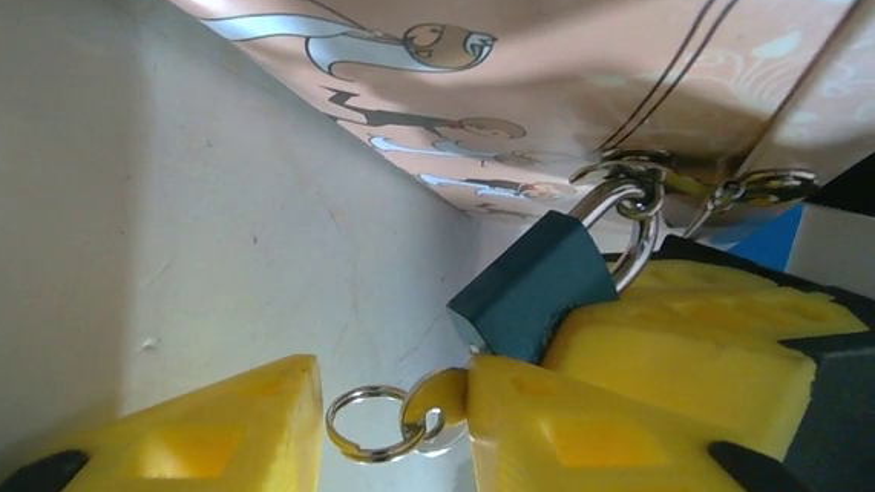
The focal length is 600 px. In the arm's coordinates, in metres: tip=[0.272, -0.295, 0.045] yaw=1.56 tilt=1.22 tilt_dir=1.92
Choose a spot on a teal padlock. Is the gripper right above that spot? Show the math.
Teal padlock: at (537, 281)
Spot straight below the gripper: (247, 353)
Offset right in the picture ~ 0.014 m
Offset up in the picture ~ 0.013 m
Picture right, in the arm's axes = (cos(yaw), sin(yaw)) = (cos(1.56), sin(1.56)) = (0.011, 1.000)
Picture up, in the arm's axes = (-sin(yaw), cos(yaw)) = (-1.000, 0.011)
Move = offset right * picture right + offset up * picture up = 0.014 * (0.011, 1.000) + 0.013 * (-1.000, 0.011) = (-0.013, 0.014) m
Target = tip + move = (0.272, -0.295) + (-0.013, 0.014) = (0.259, -0.281) m
Distance to move = sqrt((-0.013)**2 + 0.014**2) = 0.019 m
Lined up (within 0.02 m)? 0.019 < 0.02, so yes
